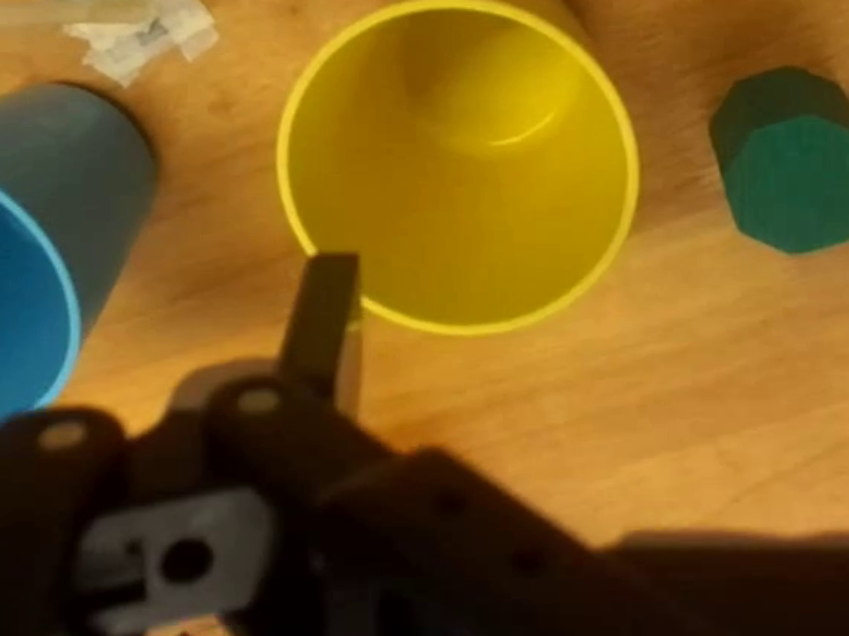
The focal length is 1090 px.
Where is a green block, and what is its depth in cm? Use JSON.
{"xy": [801, 172], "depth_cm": 27.0}
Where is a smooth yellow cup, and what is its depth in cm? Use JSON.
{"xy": [457, 157], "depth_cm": 31.0}
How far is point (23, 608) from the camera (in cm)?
8.5
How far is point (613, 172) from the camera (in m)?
0.241
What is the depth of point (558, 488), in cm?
36.3
